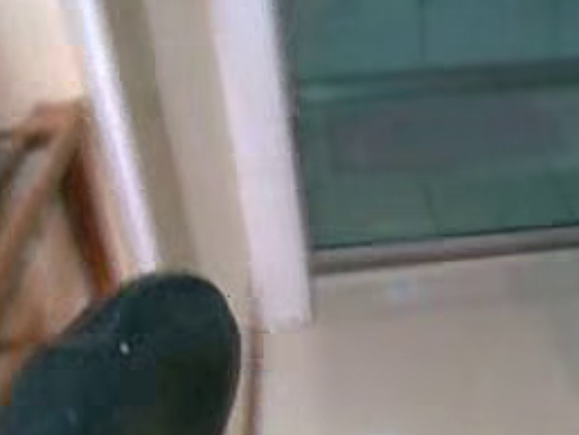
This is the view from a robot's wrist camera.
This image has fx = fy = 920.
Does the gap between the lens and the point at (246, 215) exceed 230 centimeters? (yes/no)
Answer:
No.
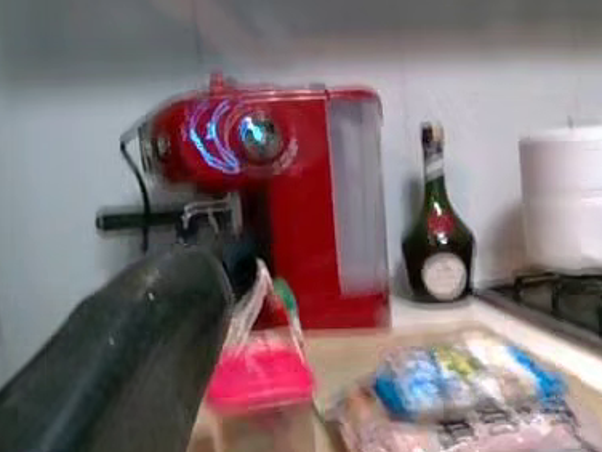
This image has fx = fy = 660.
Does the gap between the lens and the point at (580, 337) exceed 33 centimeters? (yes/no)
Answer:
Yes.
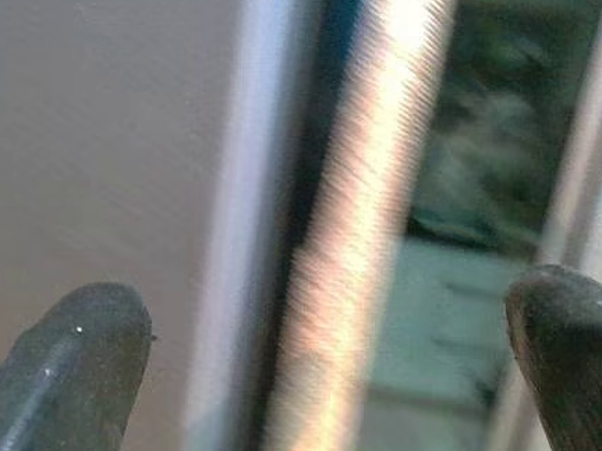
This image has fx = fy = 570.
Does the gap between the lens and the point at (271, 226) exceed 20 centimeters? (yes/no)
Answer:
No.
